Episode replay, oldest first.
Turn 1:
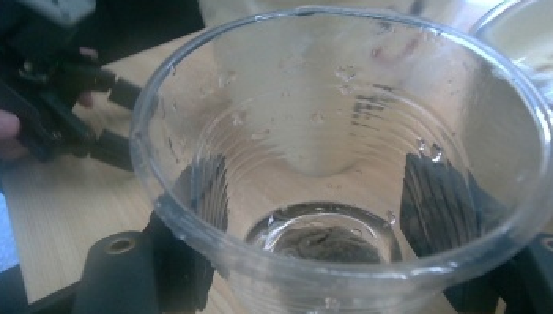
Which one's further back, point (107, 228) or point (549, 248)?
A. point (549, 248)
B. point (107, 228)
B

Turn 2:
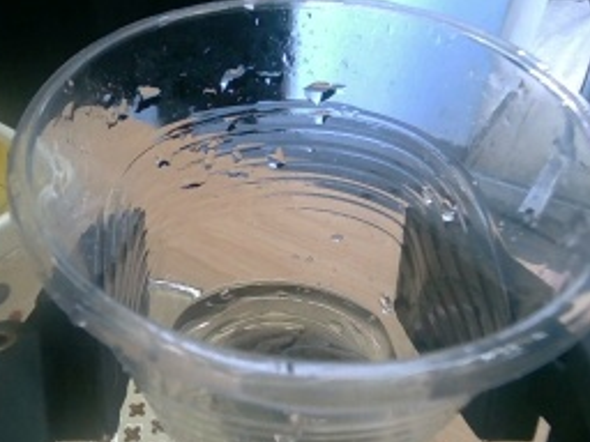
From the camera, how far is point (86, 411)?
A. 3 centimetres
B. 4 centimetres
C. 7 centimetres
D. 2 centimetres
C

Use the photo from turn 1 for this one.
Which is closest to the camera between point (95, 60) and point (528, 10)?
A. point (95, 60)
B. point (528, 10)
B

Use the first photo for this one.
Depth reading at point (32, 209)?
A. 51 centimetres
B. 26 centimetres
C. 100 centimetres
B

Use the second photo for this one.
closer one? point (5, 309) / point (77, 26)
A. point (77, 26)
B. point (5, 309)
B

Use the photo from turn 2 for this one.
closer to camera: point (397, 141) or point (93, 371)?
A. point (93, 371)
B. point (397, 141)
A

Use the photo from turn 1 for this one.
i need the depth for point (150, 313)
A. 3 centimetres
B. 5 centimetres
B

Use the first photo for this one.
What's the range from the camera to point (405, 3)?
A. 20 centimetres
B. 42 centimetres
A

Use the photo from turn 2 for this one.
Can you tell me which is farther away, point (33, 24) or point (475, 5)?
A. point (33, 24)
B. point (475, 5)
B

